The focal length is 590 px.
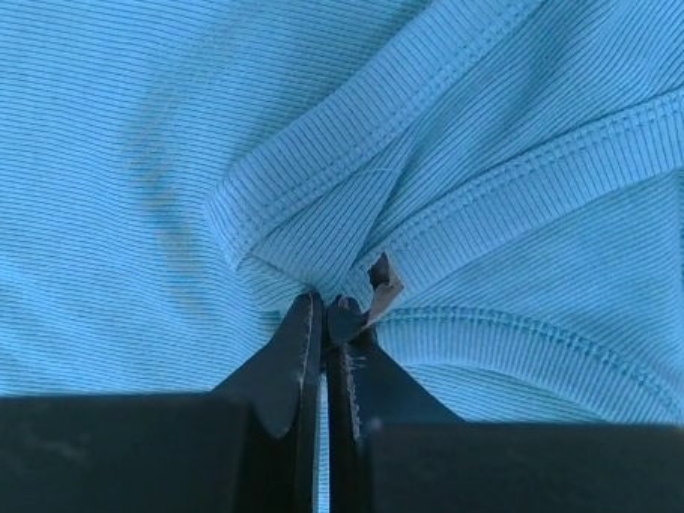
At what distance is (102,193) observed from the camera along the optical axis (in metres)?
0.168

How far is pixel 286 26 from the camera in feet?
0.497

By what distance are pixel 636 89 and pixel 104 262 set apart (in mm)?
153

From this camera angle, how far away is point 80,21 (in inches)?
6.04

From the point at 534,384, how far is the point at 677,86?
0.087 metres

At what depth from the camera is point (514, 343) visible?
0.170 m

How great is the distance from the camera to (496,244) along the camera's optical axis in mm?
155

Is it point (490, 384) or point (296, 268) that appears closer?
point (296, 268)

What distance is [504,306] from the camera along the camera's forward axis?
0.170m

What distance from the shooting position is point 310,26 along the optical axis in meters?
0.151

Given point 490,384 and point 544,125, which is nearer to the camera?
point 544,125

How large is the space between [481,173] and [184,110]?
0.270 feet

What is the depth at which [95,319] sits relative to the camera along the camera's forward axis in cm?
18.3

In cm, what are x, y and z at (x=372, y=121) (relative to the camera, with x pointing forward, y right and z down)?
(14.5, 0.7, -3.3)

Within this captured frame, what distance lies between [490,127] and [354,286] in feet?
0.177

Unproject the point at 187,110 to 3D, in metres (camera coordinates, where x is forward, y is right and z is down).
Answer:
(0.161, -0.043, -0.040)

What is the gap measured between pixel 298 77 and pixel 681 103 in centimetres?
9.5

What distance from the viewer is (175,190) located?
167mm

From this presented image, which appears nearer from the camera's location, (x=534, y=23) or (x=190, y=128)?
(x=534, y=23)

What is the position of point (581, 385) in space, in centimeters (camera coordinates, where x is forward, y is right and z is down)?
(16.7, 6.7, 3.6)
